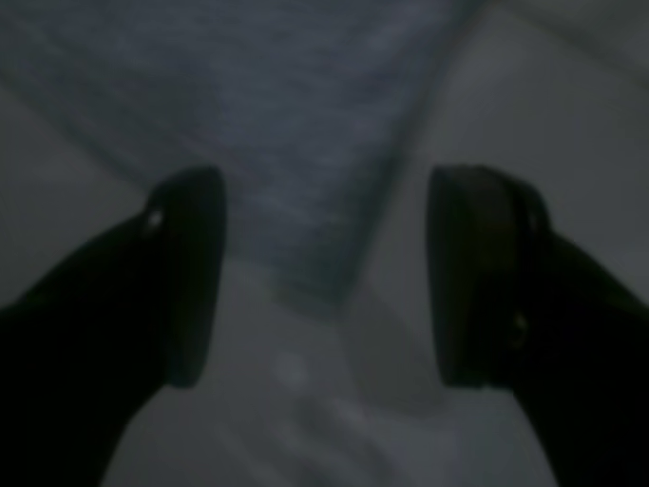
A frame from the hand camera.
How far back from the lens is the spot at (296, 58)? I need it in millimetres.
179 millimetres
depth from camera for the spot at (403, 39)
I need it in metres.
0.165 metres
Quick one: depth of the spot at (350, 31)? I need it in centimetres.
17.0 centimetres
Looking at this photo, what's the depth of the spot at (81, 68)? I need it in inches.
8.6 inches
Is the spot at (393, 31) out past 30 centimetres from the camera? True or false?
false
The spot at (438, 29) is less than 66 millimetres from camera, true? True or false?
false
